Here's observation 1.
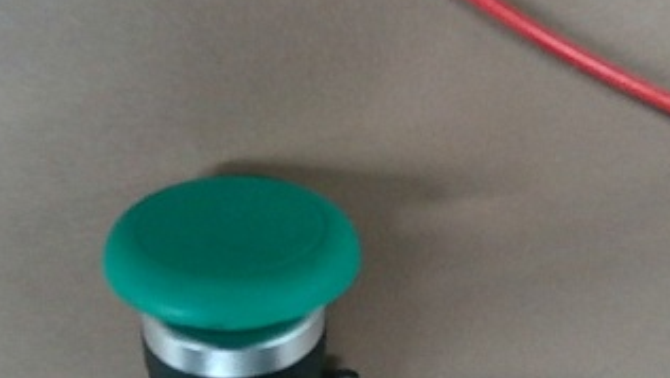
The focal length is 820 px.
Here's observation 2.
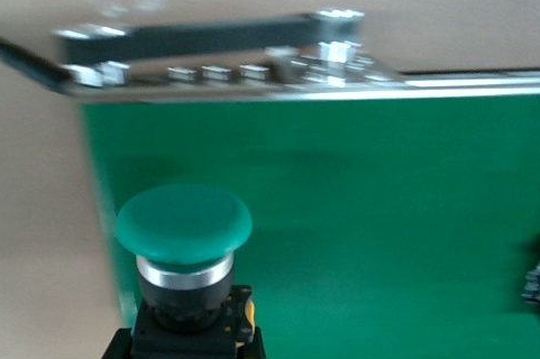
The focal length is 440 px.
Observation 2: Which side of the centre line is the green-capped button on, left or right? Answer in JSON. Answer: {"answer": "left"}
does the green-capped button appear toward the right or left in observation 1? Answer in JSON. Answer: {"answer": "left"}
